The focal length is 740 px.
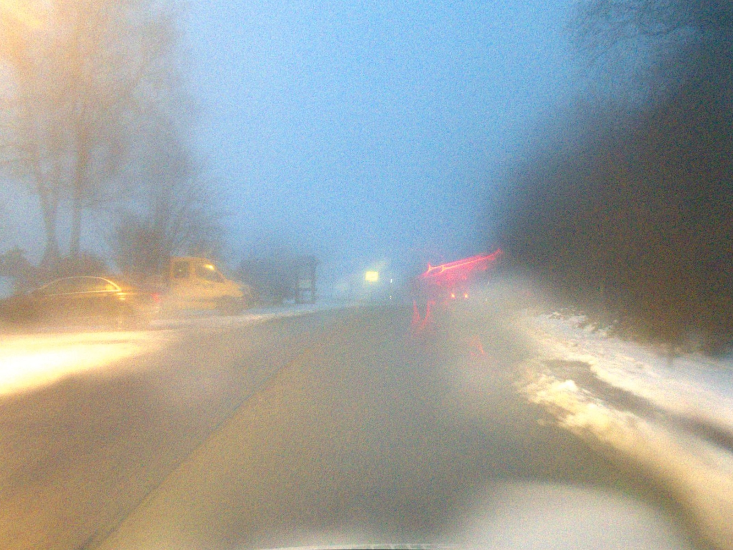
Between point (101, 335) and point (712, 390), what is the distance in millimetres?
13226

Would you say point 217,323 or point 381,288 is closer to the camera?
point 217,323

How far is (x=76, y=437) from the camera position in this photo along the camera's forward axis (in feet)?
22.7

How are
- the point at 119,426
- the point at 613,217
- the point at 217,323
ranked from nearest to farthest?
the point at 119,426, the point at 613,217, the point at 217,323

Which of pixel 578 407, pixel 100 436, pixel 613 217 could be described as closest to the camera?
pixel 100 436

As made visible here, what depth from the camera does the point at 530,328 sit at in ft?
64.8

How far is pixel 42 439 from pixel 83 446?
49 cm

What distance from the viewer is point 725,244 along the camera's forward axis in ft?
37.4

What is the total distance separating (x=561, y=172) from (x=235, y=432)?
887cm

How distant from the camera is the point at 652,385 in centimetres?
981

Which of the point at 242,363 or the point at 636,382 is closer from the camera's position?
the point at 636,382

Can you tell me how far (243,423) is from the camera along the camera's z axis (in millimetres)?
7646

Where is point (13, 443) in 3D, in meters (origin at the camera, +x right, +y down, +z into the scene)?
(-3.07, 1.40, 6.46)

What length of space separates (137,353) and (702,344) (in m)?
10.3

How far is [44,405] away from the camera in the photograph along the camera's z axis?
835 cm

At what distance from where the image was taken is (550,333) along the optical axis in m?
17.2

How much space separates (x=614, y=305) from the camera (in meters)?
20.2

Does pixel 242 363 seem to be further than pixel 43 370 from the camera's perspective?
Yes

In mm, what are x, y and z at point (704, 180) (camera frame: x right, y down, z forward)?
(5531, -1475, 12069)

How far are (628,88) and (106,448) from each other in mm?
9463

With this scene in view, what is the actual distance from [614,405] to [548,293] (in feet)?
74.1

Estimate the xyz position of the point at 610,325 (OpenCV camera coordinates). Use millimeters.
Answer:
(5827, 1150, 17607)

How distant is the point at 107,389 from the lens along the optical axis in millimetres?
9674
